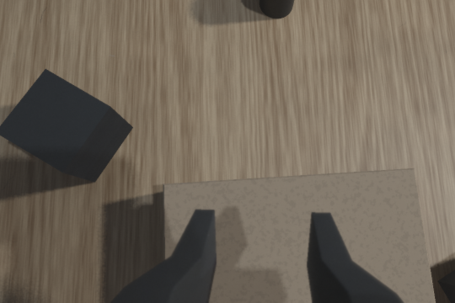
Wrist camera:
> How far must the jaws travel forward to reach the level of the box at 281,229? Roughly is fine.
Around 5 centimeters to go.
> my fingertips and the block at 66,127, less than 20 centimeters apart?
Yep.
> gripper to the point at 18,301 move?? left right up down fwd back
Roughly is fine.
13 centimeters left, 7 centimeters down and 5 centimeters forward to reach the point at 18,301.
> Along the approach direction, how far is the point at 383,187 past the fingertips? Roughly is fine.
7 centimeters forward.
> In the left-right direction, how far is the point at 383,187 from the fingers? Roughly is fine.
6 centimeters right, more or less.
